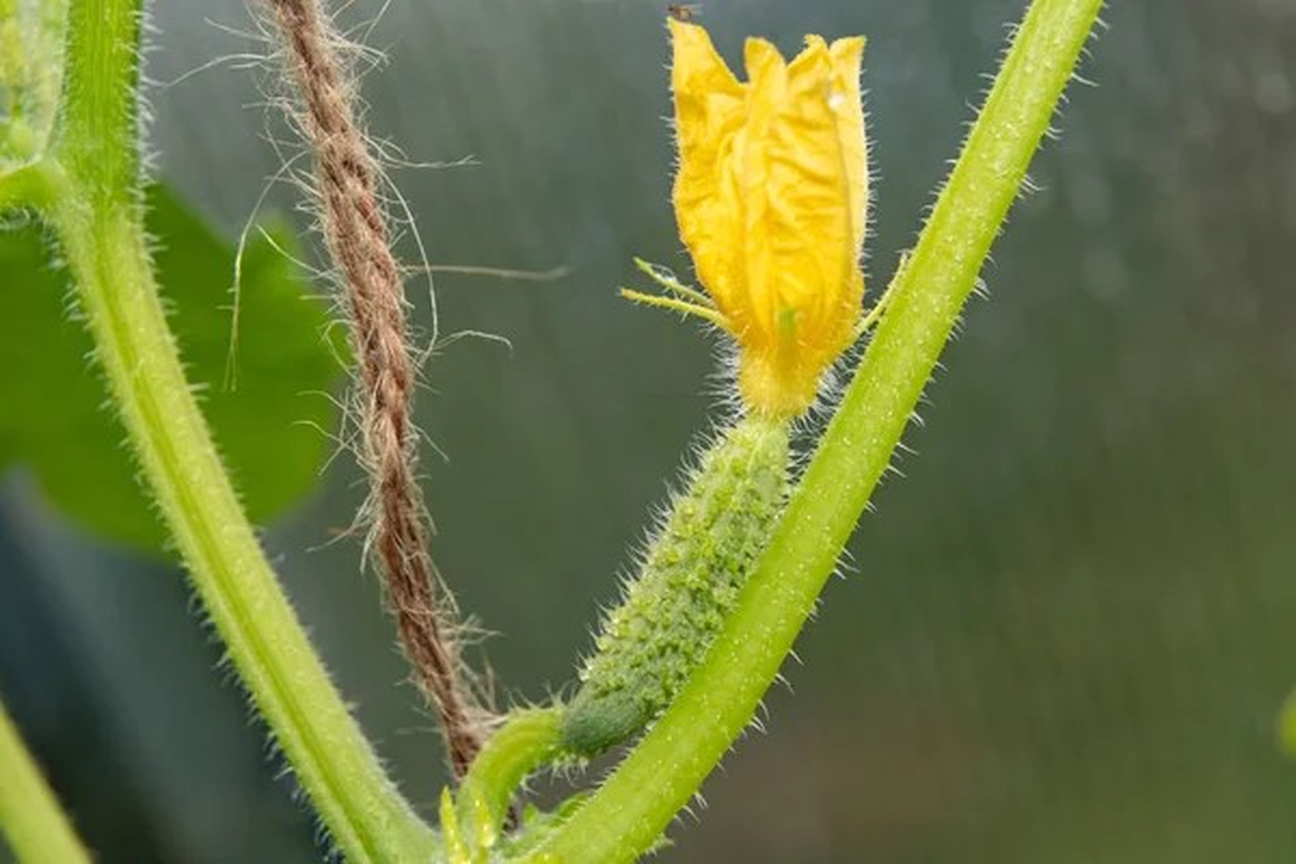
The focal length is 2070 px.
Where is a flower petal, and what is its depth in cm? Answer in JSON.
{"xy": [798, 201], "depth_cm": 15.7}
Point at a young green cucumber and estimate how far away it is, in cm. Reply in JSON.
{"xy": [683, 588], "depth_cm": 15.8}
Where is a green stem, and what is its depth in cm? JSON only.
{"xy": [508, 767], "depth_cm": 16.5}
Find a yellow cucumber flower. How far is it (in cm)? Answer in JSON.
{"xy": [774, 206], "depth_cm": 15.7}
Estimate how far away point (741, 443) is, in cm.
16.1
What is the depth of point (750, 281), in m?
0.161
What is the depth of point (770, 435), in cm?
16.2
